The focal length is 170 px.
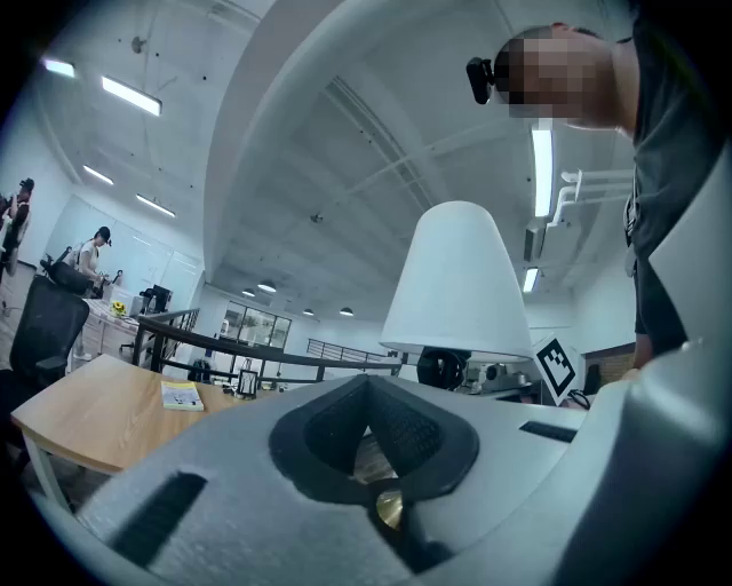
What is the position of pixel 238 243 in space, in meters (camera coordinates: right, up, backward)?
(-3.822, 1.427, -4.400)

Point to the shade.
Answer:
(458, 282)

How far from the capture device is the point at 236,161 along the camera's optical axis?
927 mm

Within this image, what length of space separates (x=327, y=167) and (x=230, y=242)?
4.077 metres

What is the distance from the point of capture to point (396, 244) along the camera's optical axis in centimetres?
393.6

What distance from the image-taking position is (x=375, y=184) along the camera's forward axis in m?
2.550

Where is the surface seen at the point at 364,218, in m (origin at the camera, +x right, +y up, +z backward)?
(-0.036, 1.468, -3.325)

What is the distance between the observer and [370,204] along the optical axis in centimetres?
297.0

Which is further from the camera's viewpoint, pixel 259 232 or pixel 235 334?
pixel 235 334

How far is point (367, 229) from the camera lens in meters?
3.627

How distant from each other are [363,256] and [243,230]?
3.384 meters

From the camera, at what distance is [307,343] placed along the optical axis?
710.1 cm

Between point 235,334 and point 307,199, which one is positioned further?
point 235,334

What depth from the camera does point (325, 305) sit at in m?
7.150

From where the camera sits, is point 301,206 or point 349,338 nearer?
point 301,206

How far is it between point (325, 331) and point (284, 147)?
6.408 m

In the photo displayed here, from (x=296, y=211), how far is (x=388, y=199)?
1.941 meters

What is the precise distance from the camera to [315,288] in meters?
6.591
